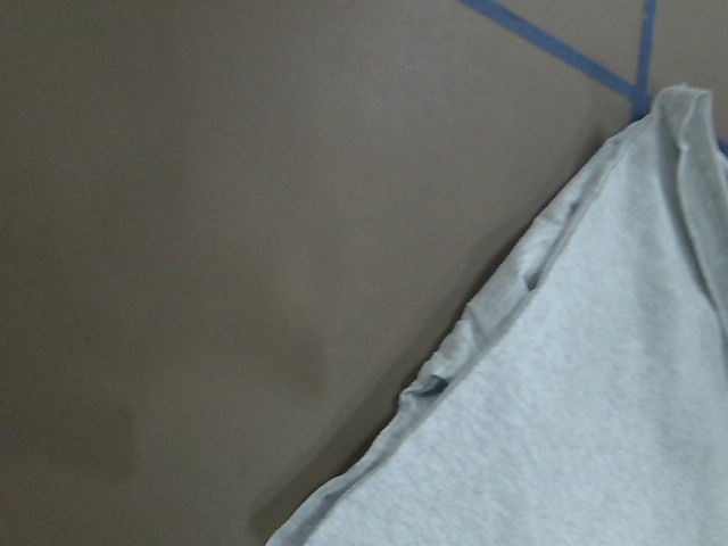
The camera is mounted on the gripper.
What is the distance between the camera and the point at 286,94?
Roughly 8.2 inches.

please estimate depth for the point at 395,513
Roughly 8.3 inches.

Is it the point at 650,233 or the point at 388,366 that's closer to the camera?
The point at 388,366.

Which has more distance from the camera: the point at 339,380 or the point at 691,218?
The point at 691,218.

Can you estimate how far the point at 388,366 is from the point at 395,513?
Roughly 2.3 inches.

